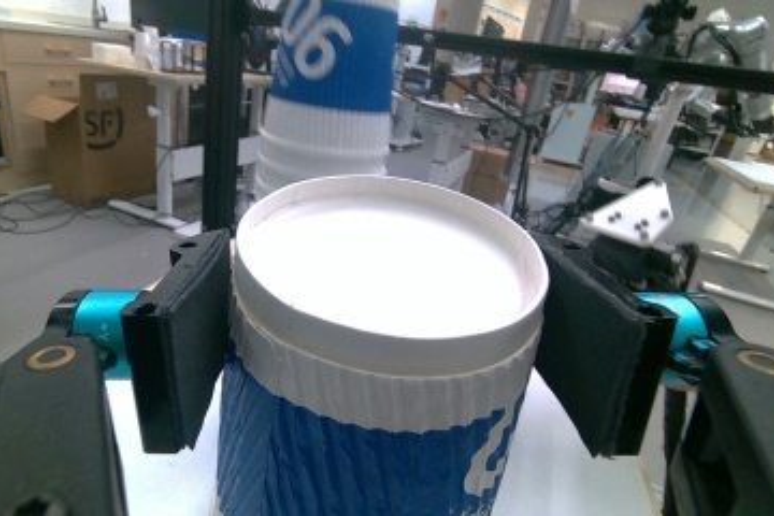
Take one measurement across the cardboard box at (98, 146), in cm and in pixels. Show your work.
Physical size ~ 60.3 cm
Edge pixels: (82, 76), (110, 197)
Apparent size = sqrt((110 - 82)**2 + (197 - 76)**2) = 124 px
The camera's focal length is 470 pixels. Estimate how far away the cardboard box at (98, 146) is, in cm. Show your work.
Depth = focal length * physical size / apparent size = 470 * 60.3 / 124 = 228.6 cm
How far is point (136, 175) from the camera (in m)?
2.531
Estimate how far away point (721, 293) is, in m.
2.538
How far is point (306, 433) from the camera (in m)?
0.079
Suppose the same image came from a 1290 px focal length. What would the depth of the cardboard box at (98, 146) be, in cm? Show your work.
Depth = focal length * physical size / apparent size = 1290 * 60.3 / 124 = 627.3 cm
